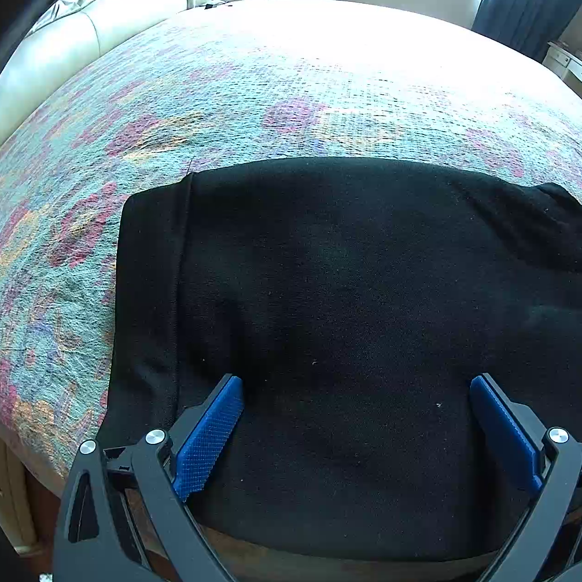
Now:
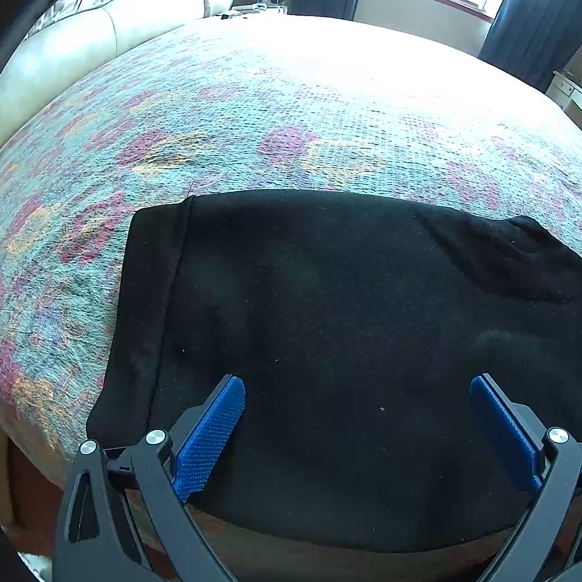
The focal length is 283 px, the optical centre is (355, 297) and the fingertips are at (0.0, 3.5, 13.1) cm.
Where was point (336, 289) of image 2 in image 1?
[366, 269]
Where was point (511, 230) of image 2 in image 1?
[542, 198]
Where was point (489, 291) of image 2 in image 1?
[529, 262]
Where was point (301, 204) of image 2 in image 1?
[324, 172]
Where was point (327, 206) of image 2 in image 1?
[353, 174]
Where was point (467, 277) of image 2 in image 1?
[506, 247]
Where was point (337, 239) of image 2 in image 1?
[368, 211]
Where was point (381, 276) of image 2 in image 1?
[417, 252]
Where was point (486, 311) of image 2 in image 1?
[528, 283]
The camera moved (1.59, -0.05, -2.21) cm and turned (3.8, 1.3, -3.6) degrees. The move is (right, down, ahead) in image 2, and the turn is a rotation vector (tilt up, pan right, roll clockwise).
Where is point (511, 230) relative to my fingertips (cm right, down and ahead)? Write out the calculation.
In image 1: (542, 198)
Lens distortion: too large to triangulate
Depth ~ 19.5 cm
Right of the camera ~ 12.3 cm
Down from the camera ~ -5.3 cm
Offset = (right, down, depth) - fingertips = (12.3, -5.3, 19.5) - (0.0, 3.5, 13.1) = (12.3, -8.8, 6.4) cm
Would closing now pinch that exact spot? no
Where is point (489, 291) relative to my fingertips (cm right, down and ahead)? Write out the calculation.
In image 1: (529, 262)
Lens distortion: too large to triangulate
Depth ~ 16.8 cm
Right of the camera ~ 8.6 cm
Down from the camera ~ -0.4 cm
Offset = (right, down, depth) - fingertips = (8.6, -0.4, 16.8) - (0.0, 3.5, 13.1) = (8.6, -3.9, 3.7) cm
Would closing now pinch that exact spot? no
